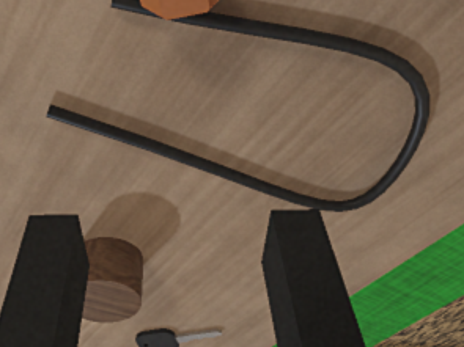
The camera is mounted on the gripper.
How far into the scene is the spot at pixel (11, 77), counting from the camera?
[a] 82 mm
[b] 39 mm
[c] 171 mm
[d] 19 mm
c

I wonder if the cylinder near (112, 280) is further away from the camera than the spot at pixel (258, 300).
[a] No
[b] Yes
a

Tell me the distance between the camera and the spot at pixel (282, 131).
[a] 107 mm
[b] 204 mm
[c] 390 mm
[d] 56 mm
b

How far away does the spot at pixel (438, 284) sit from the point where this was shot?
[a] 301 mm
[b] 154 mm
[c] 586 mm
a

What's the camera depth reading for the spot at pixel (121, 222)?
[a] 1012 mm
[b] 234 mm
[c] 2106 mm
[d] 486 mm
b

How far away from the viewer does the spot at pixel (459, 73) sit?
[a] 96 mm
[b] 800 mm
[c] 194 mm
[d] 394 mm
c

